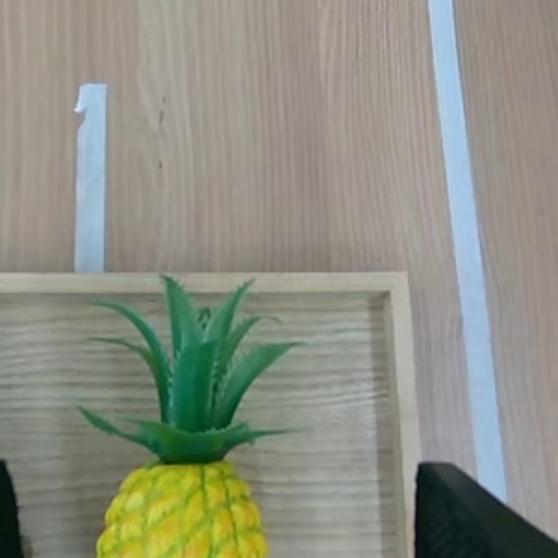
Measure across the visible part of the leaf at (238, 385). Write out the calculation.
Physical size ~ 3.1 cm
Edge pixels: (213, 416), (273, 345)
Apparent size = sqrt((273 - 213)**2 + (416 - 345)**2) = 93 px
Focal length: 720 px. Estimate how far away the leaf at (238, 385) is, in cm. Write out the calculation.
Distance from the camera = focal length * physical size / apparent size = 720 * 3.1 / 93 = 24.0 cm
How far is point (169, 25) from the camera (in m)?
0.332
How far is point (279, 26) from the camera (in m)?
0.337
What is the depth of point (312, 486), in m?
0.285
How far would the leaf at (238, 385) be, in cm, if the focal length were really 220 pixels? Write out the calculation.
Distance from the camera = focal length * physical size / apparent size = 220 * 3.1 / 93 = 7.3 cm
